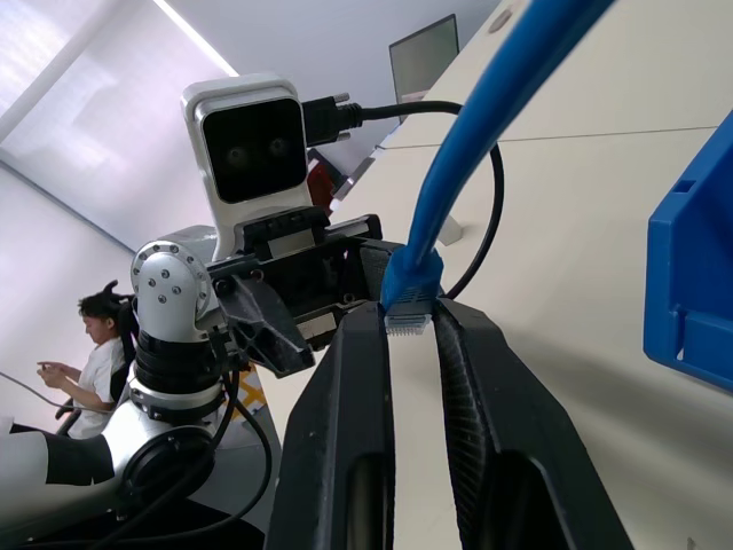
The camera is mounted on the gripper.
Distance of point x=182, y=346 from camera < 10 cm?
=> no
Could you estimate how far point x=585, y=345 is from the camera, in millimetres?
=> 258 mm
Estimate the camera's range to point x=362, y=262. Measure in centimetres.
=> 18.9 cm
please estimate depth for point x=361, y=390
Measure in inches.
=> 2.6 in
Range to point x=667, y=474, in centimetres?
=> 19.3 cm
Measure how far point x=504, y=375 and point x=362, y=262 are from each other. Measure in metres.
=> 0.124 m
